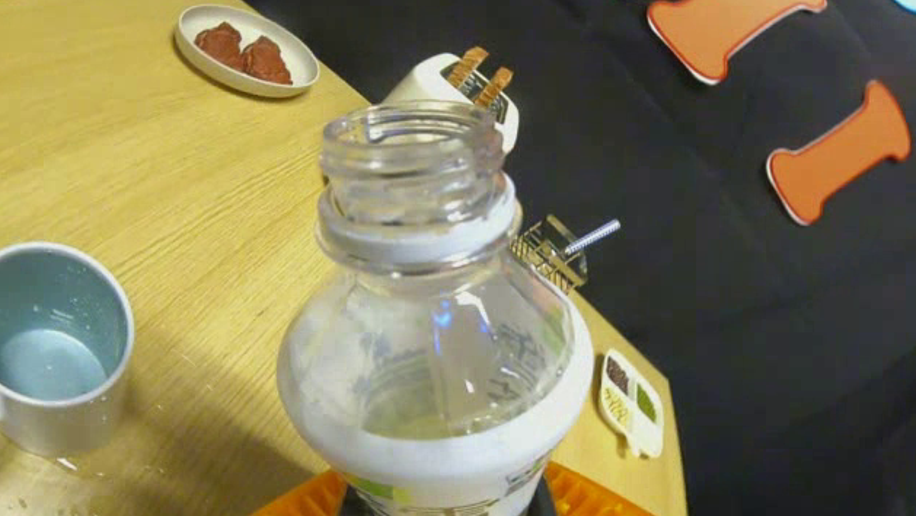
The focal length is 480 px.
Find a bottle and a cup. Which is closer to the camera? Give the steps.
Bottle: at (436, 354), depth ≈ 7.7 cm
Cup: at (61, 405), depth ≈ 14.0 cm
Depths: 7.7 < 14.0
Closer to the camera: bottle
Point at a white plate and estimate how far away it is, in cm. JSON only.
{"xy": [203, 15], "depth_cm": 48.9}
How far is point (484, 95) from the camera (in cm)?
46.2
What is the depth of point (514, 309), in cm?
8.2
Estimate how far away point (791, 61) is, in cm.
48.8
